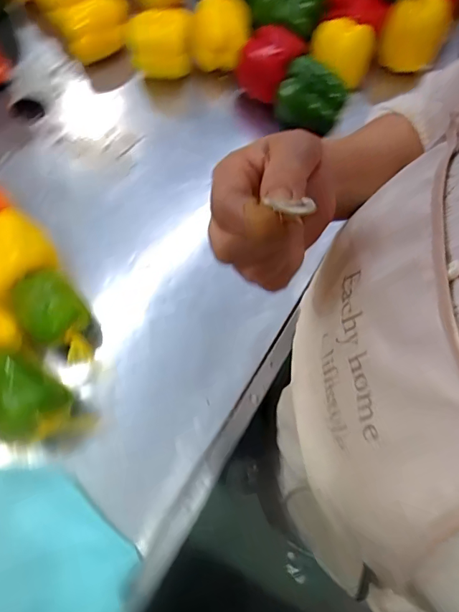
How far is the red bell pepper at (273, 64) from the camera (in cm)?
66.9
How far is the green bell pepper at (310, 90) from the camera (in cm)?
66.6
